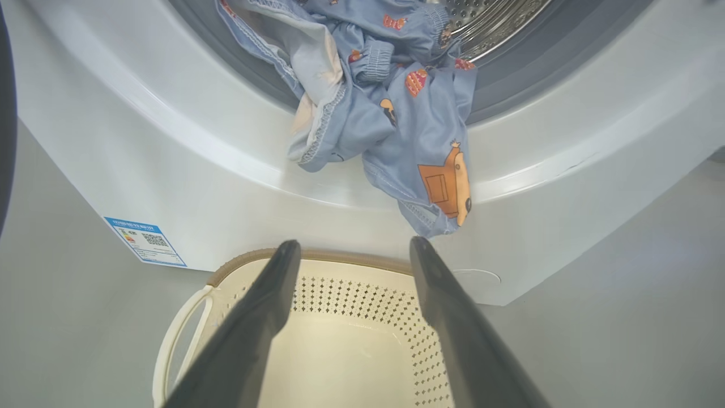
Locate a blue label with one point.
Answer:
(145, 240)

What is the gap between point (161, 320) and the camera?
0.390 m

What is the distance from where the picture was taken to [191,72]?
234 millimetres

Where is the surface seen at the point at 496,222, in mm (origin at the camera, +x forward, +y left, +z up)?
(300, -144, -27)

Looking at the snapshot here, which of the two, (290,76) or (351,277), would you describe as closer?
(290,76)

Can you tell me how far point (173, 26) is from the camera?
20.8 centimetres

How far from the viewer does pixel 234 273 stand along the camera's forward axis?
1.036 ft

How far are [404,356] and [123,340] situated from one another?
393 millimetres

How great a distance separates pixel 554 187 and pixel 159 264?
0.547 meters

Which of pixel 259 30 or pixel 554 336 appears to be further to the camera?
pixel 554 336

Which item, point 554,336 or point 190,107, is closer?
point 190,107

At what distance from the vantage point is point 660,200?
24.2 centimetres

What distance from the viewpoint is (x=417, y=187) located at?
0.218 meters

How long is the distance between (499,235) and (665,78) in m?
0.193

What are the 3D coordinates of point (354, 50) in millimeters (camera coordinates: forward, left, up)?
(222, 7, 118)

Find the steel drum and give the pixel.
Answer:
(492, 22)

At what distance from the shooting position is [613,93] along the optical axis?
0.653 ft

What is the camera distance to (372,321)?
0.413 m

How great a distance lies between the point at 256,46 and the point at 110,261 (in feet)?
1.503
